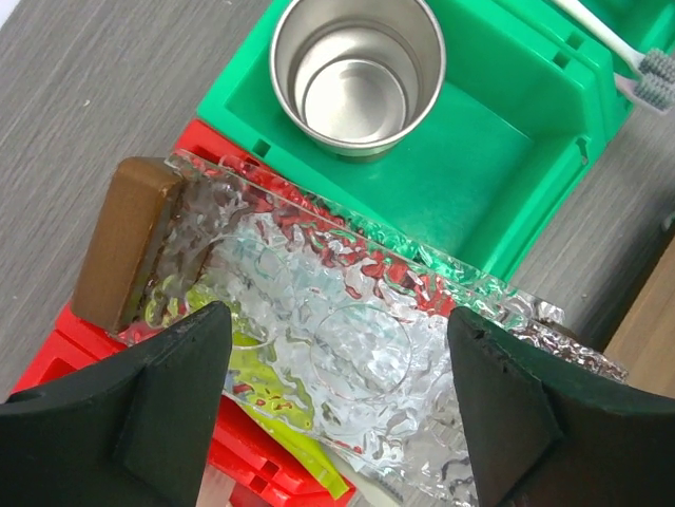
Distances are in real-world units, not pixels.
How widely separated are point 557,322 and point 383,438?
97 millimetres

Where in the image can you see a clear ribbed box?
(342, 306)

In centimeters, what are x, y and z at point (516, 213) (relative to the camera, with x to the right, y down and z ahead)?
(9.7, -2.1, 24.4)

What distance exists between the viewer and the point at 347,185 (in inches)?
11.13

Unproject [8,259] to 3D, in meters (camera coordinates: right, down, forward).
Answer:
(-0.212, 0.004, 0.295)

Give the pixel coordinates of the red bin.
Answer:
[58,354]

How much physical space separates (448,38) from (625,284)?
0.188 m

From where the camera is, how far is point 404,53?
242 millimetres

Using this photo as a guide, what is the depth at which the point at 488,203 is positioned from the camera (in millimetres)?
282

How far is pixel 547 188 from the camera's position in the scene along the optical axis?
0.242m

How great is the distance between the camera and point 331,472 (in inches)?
8.46

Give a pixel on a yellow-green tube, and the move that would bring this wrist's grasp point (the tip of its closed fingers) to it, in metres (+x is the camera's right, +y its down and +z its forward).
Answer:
(294, 449), offset (-0.020, 0.073, 0.064)

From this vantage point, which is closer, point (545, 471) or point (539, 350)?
point (545, 471)

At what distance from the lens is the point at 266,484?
0.710ft

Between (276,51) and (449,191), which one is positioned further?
(449,191)

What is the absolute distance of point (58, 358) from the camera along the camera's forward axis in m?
0.217

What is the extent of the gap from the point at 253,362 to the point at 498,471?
0.096m

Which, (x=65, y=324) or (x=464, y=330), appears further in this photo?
(x=65, y=324)

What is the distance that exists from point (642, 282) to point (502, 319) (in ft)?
0.394

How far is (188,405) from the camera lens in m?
0.108
